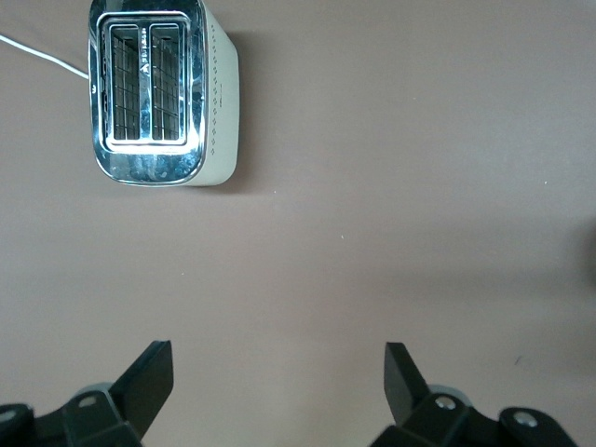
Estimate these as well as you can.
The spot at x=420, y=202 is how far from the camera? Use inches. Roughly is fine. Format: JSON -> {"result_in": 24}
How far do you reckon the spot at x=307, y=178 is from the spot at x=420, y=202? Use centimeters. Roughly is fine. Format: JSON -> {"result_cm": 20}
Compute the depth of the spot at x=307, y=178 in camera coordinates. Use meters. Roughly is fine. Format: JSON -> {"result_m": 0.62}
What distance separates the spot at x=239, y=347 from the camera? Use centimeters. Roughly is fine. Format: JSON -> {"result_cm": 67}
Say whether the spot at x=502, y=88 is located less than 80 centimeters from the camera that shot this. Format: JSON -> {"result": true}
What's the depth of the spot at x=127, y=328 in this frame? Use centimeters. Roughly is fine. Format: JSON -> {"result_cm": 68}
